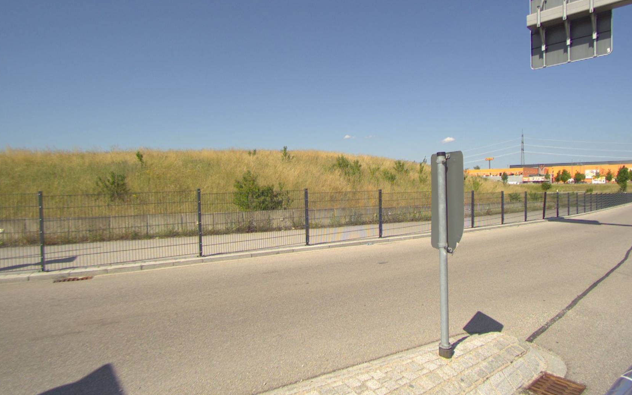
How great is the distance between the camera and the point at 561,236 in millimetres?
11521

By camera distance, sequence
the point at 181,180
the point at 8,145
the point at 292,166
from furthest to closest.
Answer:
the point at 292,166
the point at 8,145
the point at 181,180

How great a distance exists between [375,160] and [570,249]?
99.6 feet

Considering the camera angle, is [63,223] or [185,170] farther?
[185,170]

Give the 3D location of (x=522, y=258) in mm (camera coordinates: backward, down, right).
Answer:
(-7940, 1253, 4423)

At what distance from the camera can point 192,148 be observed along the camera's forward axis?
83.4 feet

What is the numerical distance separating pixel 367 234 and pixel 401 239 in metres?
1.49

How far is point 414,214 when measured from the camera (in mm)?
18609

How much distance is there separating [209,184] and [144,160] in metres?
5.26

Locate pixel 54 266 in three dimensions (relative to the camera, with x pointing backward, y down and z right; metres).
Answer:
(-7.16, 1.23, -4.81)

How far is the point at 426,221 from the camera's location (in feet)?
59.7

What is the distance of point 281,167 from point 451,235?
14.3m

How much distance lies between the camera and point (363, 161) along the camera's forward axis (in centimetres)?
3100

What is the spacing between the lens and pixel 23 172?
1510 centimetres

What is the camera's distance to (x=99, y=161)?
66.1 ft

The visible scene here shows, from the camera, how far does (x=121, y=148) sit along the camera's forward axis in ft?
82.1

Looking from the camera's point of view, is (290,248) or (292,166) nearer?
(290,248)

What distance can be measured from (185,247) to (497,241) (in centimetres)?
828

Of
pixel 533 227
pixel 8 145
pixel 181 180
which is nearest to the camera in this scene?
pixel 533 227

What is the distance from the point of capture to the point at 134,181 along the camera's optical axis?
658 inches

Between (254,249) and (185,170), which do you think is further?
(185,170)

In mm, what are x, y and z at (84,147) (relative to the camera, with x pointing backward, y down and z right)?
(-23063, -2894, -13860)

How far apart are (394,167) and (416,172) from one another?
103 inches
